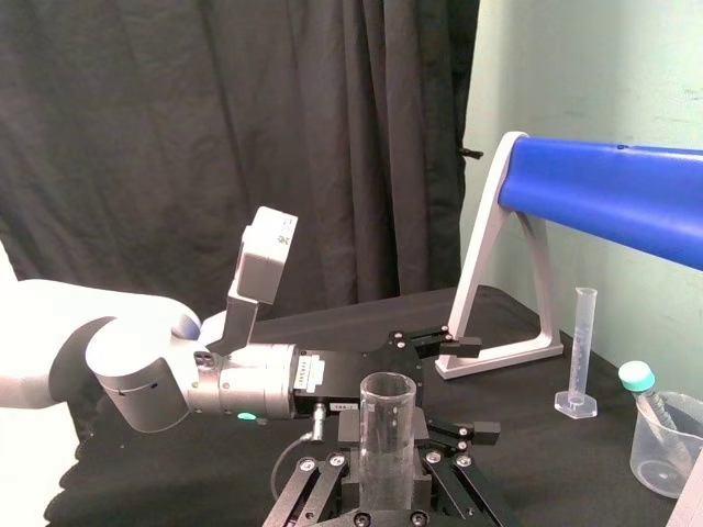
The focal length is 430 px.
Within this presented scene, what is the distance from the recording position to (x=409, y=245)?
2.796 ft

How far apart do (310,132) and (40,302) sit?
79.9 centimetres

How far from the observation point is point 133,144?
1037 mm

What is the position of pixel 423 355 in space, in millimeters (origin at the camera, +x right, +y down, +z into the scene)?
(56, 70, 356)

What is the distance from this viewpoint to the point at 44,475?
1003 mm

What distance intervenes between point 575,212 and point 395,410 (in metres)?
0.29

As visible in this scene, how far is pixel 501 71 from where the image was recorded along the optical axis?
1.07 m

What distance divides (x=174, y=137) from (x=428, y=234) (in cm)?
66.0

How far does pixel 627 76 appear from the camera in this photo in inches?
28.63

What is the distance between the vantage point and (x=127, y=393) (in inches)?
12.07

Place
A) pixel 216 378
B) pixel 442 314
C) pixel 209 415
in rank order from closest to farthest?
1. pixel 216 378
2. pixel 209 415
3. pixel 442 314

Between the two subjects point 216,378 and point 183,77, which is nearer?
point 216,378

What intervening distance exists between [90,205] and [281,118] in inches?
20.85

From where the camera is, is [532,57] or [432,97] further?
[532,57]

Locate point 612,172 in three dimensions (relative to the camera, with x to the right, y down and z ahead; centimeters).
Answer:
(19.2, -7.3, 32.1)

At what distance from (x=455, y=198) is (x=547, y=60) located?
367mm

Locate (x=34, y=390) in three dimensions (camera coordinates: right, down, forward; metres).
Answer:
(-0.235, 0.088, 0.313)

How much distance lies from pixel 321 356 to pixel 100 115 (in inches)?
38.87

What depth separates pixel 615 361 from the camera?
0.88 meters

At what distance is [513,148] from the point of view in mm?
438

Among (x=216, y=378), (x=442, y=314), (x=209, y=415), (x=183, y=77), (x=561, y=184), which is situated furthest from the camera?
(x=183, y=77)

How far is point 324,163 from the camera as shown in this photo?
1.05 m

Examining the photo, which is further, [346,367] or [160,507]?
[160,507]
